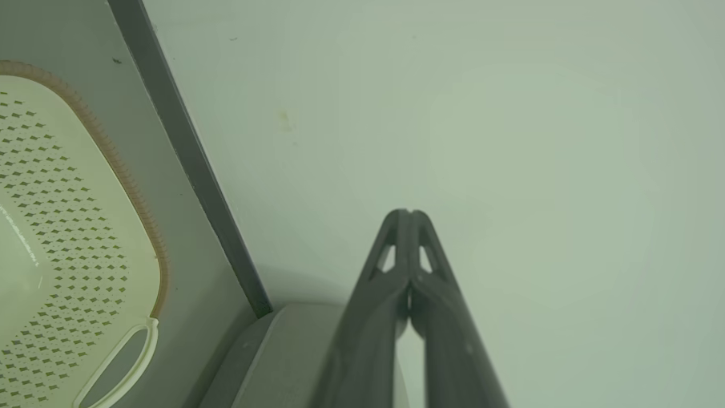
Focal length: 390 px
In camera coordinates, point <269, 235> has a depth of 76.1 centimetres.
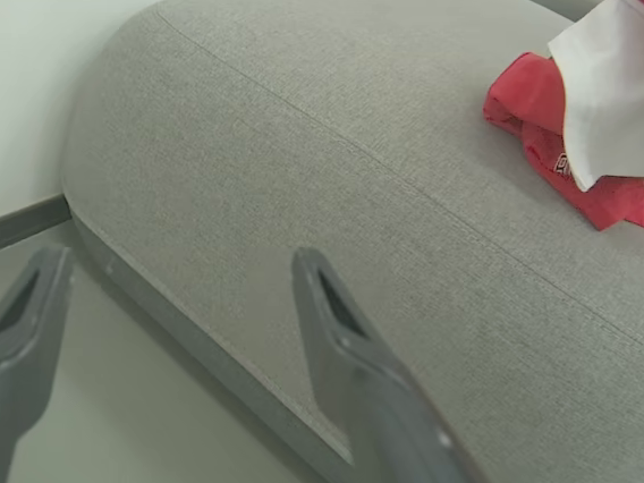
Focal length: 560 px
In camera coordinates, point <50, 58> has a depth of 48.0 centimetres.
